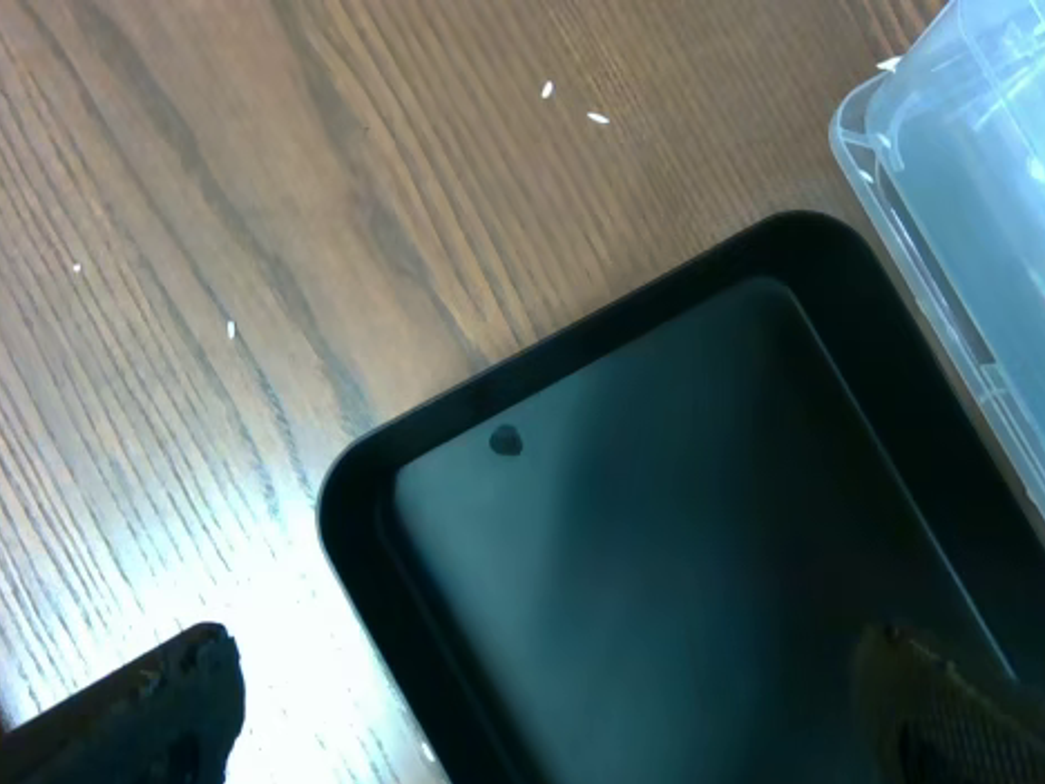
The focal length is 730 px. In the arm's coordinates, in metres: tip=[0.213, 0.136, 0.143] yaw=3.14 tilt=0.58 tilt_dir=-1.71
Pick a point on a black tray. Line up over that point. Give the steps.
Black tray: pixel (700, 492)
Spot straight below the gripper: (500, 554)
Error right in the picture ≈ 0.069 m
Error up in the picture ≈ 0.021 m
Picture right, in the arm's axes = (cos(yaw), sin(yaw)) = (cos(3.14), sin(3.14)) = (-1.000, 0.002)
Picture up, in the arm's axes = (-sin(yaw), cos(yaw)) = (-0.002, -1.000)
Move = error right * picture right + error up * picture up = 0.069 * (-1.000, 0.002) + 0.021 * (-0.002, -1.000) = (-0.069, -0.021) m
New position = tip + move = (0.213, 0.136) + (-0.069, -0.021) = (0.144, 0.115) m
Length of the move = sqrt((-0.069)^2 + (-0.021)^2) = 0.072 m
Lined up before the move (within 0.02 m)? 0.072 >= 0.02, so no
